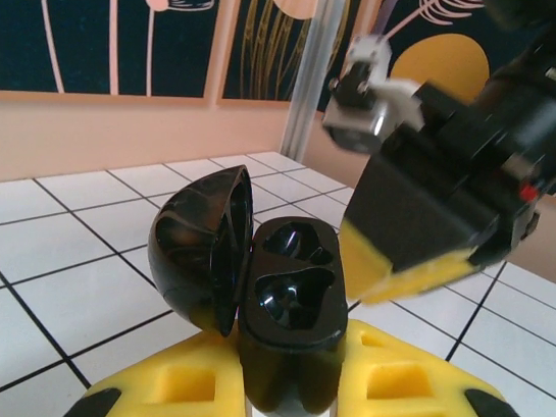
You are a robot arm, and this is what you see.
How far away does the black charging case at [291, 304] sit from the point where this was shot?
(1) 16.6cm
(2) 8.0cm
2
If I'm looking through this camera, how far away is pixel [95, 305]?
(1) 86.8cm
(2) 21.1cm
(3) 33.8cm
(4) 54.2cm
3
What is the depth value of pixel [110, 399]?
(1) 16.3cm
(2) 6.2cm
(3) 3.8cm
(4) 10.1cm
2
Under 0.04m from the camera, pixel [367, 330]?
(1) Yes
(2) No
2
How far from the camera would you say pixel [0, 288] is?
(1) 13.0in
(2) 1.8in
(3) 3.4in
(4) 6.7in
1
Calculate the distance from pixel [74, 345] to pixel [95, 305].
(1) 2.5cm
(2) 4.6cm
2
